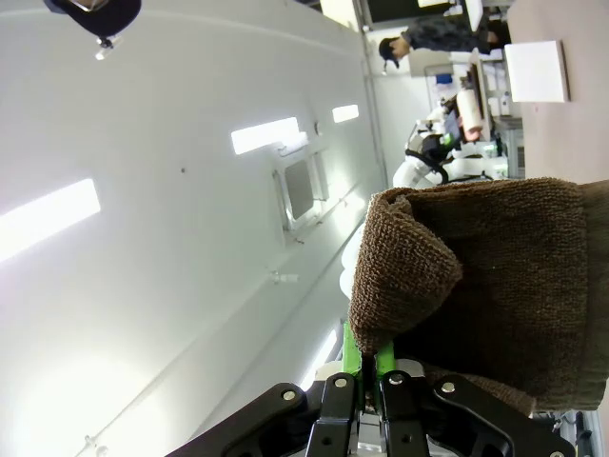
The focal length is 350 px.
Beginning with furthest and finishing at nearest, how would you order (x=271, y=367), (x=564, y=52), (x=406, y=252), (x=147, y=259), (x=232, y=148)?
(x=271, y=367)
(x=232, y=148)
(x=147, y=259)
(x=564, y=52)
(x=406, y=252)

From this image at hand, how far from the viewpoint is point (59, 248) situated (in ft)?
4.385

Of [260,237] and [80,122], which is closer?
[80,122]

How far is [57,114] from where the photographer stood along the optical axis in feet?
4.192

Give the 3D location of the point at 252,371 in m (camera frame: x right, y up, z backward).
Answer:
(-0.371, -1.051, -2.604)

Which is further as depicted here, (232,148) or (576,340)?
(232,148)

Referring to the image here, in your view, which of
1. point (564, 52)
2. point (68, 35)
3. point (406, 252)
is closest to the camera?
point (406, 252)

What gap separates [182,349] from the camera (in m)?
1.999

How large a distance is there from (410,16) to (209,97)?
484.0 centimetres

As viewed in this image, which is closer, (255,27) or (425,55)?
(255,27)

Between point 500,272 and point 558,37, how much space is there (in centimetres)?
55.8

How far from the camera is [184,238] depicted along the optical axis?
205.9cm

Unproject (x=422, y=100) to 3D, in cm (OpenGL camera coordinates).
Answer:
(218.5, 247.2, -559.6)

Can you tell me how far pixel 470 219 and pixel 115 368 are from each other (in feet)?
6.257

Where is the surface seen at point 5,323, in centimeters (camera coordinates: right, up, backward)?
(-125.7, -35.9, -106.3)

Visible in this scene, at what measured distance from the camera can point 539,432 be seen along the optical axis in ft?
0.199

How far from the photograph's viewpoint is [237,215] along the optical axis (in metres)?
2.536

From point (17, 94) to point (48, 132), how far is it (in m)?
0.253

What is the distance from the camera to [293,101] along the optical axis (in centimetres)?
332.0

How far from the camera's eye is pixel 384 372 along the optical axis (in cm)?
10.0

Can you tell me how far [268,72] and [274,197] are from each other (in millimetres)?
1163

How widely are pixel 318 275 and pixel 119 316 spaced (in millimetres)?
2339

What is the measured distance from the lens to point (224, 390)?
229.0 centimetres
